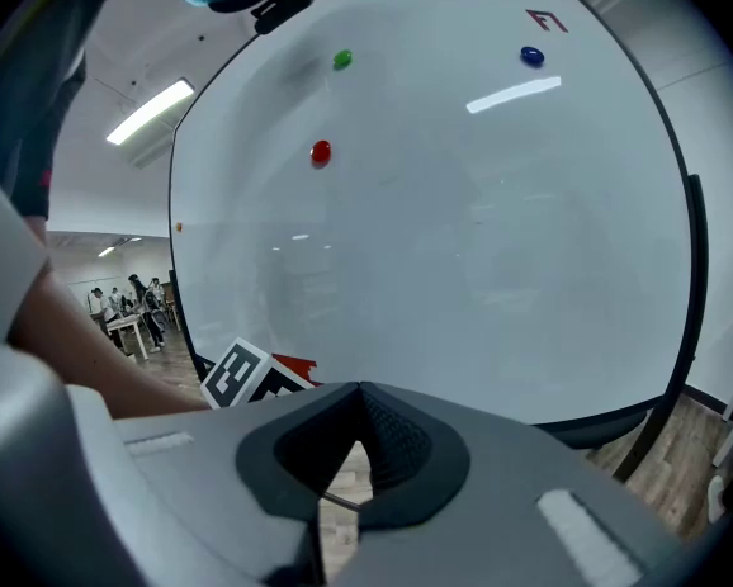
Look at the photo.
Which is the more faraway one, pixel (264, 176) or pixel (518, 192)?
Pixel (264, 176)

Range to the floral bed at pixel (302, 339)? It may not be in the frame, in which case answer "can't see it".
can't see it

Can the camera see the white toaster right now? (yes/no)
No

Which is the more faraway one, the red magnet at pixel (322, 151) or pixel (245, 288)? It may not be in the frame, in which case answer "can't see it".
Pixel (245, 288)

